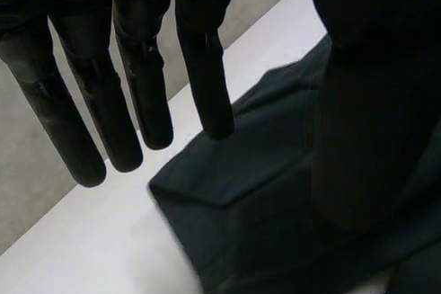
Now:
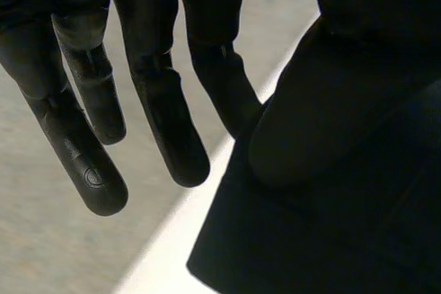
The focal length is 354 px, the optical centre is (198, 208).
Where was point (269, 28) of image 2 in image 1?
out of view
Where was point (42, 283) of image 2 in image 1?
out of view
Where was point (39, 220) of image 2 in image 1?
out of view
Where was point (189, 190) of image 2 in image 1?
hidden
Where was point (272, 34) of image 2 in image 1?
out of view
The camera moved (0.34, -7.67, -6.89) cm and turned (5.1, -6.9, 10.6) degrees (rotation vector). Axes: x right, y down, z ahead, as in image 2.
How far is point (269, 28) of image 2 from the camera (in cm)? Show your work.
Match in image 1: out of view, so can't triangulate
Depth by eye ≈ 74.7 cm
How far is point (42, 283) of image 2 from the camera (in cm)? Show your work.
Match in image 1: out of view, so can't triangulate
Depth by eye ≈ 62.0 cm
